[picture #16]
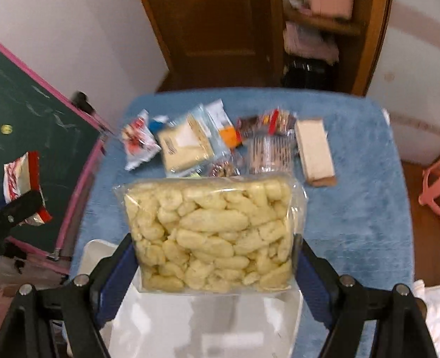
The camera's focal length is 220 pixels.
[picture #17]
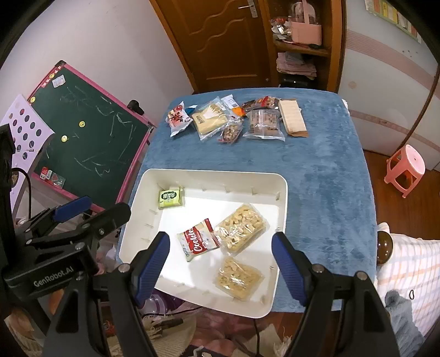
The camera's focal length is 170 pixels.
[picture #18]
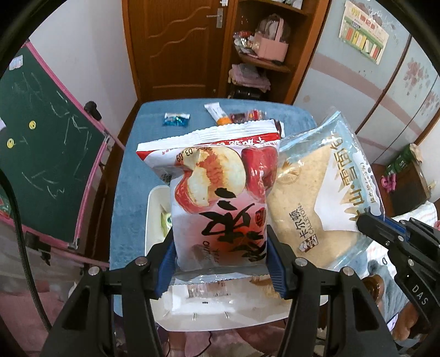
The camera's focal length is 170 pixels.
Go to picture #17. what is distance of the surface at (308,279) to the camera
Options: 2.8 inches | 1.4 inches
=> 2.8 inches
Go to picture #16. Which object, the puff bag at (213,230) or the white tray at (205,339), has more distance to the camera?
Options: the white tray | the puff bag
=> the white tray
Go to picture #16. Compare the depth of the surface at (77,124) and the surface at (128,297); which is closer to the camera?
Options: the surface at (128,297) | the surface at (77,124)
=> the surface at (128,297)
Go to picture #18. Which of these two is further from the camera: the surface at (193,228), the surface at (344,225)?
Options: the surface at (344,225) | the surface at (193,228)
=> the surface at (344,225)
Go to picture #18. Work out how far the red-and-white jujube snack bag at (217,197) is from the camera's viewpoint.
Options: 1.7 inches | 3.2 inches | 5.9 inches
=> 3.2 inches
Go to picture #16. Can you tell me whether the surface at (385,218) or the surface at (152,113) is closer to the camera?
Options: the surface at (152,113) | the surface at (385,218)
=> the surface at (385,218)
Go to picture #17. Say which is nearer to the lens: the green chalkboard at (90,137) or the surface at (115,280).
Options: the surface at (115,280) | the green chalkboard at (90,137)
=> the surface at (115,280)
